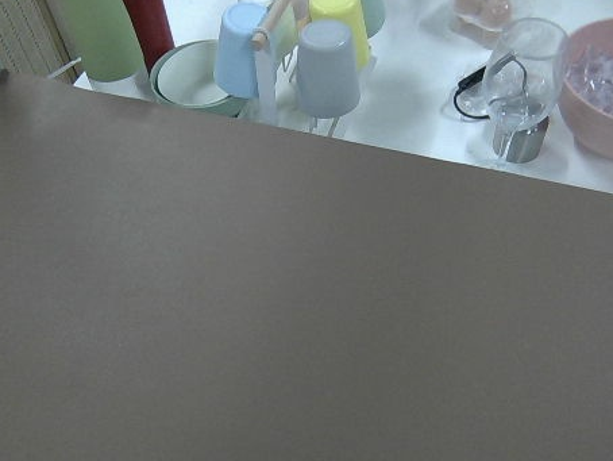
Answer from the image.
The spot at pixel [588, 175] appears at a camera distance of 737 mm.
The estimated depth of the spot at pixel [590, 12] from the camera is 938 mm.
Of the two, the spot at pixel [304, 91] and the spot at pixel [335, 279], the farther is the spot at pixel [304, 91].
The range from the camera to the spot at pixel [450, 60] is 889 mm.
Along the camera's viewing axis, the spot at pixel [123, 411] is 482 mm out.
